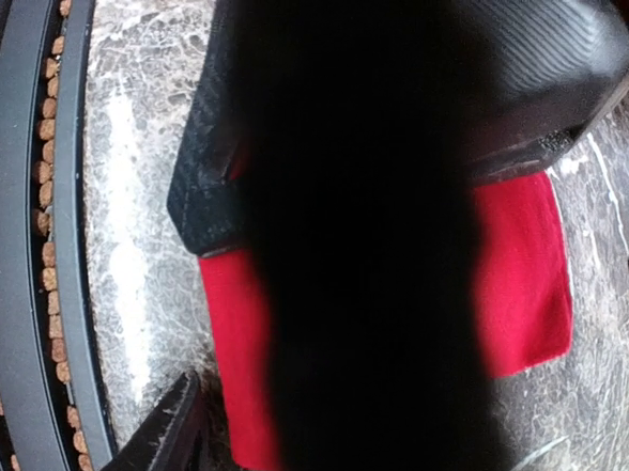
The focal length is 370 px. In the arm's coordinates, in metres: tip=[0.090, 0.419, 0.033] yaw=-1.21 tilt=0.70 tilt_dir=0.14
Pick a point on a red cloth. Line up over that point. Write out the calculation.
Red cloth: at (523, 299)
Going straight down, the gripper lands at: (280, 386)
Error right in the picture ≈ 0.079 m
Error up in the picture ≈ 0.018 m
Picture right, in the arm's axes = (cos(yaw), sin(yaw)) = (cos(-1.21), sin(-1.21)) = (0.353, -0.936)
Picture up, in the arm's axes = (-sin(yaw), cos(yaw)) = (0.936, 0.353)
Move = error right × picture right + error up × picture up = 0.079 × (0.353, -0.936) + 0.018 × (0.936, 0.353) = (0.045, -0.068) m
Target = tip + move = (0.090, 0.419) + (0.045, -0.068) = (0.135, 0.351) m
Distance to move = √(0.045² + (-0.068)²) = 0.082 m
Lined up before the move (within 0.02 m)? 0.082 ≥ 0.02, so no
